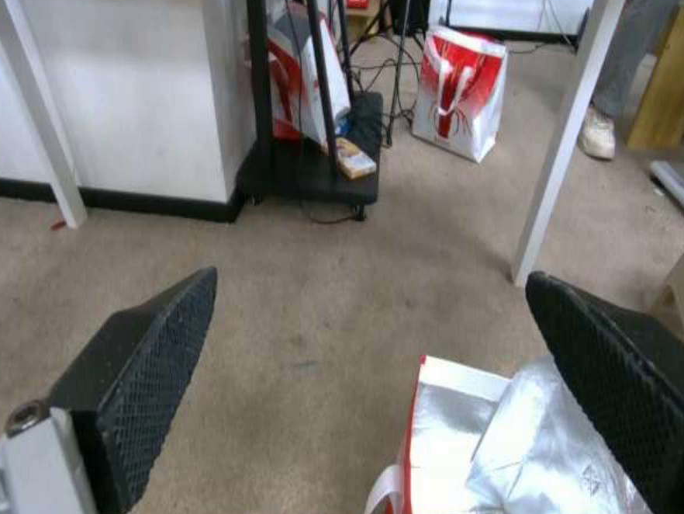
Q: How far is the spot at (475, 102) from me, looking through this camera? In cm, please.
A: 131.0 cm
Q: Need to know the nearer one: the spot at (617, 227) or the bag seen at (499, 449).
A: the bag seen at (499, 449)
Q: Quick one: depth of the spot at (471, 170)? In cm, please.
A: 136.2 cm
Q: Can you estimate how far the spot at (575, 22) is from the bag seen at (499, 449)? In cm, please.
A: 286.1 cm
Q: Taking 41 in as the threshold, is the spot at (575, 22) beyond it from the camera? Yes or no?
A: yes
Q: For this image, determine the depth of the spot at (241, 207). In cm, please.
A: 112.6 cm
